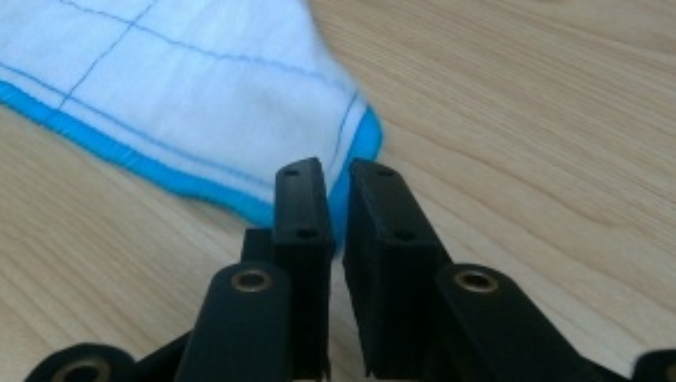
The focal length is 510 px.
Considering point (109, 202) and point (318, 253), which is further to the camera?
point (109, 202)

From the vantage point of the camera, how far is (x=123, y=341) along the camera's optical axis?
0.377ft

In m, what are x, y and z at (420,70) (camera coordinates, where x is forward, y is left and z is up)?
(0.178, -0.028, 0.042)

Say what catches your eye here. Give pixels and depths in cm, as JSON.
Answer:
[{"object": "cloth", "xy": [142, 52], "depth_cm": 15.5}]

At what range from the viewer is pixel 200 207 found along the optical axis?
12.9 centimetres

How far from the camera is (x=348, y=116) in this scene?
0.432 ft

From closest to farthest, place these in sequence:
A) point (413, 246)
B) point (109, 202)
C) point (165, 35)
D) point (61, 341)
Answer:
1. point (413, 246)
2. point (61, 341)
3. point (109, 202)
4. point (165, 35)

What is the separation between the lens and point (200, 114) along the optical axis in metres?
0.14

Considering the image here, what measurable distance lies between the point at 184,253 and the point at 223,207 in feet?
0.05

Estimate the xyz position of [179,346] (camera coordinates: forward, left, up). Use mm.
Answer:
(69, 22, -22)

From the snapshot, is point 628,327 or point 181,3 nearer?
point 628,327

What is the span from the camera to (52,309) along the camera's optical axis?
11.6 centimetres

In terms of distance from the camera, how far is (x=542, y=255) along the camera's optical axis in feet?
0.47

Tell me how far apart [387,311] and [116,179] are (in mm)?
95

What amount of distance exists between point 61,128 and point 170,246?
0.05 metres

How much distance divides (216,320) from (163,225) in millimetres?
78

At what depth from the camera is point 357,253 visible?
0.09 m

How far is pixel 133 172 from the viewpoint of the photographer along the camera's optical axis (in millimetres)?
135
